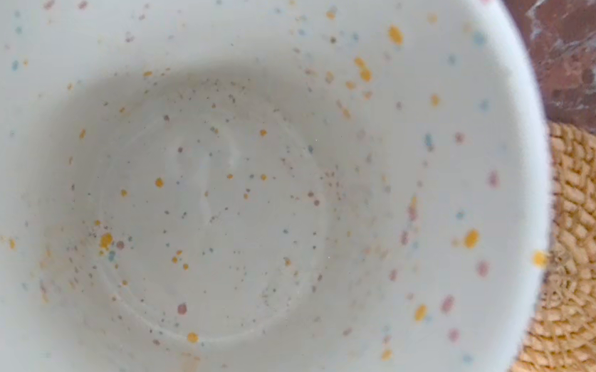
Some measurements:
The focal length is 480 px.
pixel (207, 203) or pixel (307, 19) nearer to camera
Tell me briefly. Closer: pixel (307, 19)
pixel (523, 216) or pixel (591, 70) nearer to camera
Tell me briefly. Closer: pixel (523, 216)
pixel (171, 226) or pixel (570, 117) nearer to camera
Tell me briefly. Closer: pixel (171, 226)
